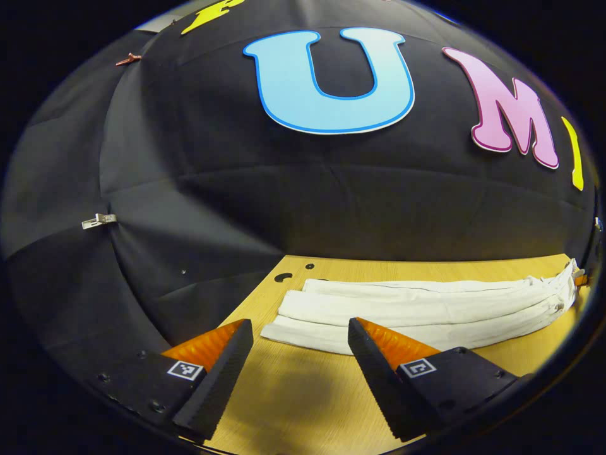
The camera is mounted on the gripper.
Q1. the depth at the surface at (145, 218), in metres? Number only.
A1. 0.414

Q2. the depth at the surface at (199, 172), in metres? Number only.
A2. 0.434

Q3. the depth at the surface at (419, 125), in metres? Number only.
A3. 0.271

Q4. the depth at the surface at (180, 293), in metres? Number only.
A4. 0.480

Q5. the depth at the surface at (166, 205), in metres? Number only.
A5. 0.441

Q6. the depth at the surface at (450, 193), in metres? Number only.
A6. 0.321

